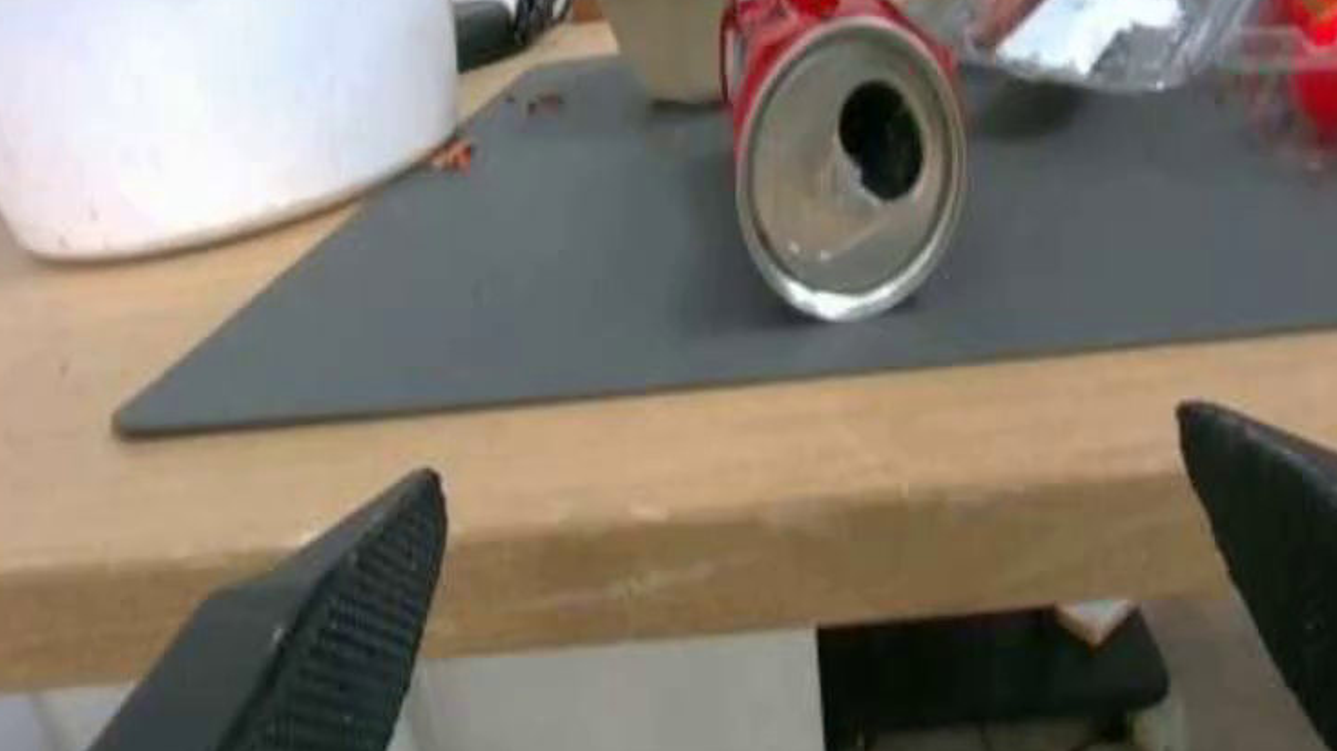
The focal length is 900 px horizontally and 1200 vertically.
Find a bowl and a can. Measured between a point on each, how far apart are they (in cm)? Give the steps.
Bowl: at (159, 77), depth: about 31.2 cm
Can: at (852, 174), depth: about 20.7 cm
Difference in the image plane: about 23.4 cm
Depth difference = 31.2 - 20.7 = 10.5 cm
Straight-line distance = sqrt(difference in the image plane^2 + depth difference^2) = sqrt(23.4^2 + 10.5^2) = 25.6 cm
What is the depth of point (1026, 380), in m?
0.187
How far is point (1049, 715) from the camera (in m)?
1.098
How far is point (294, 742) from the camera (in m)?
0.081
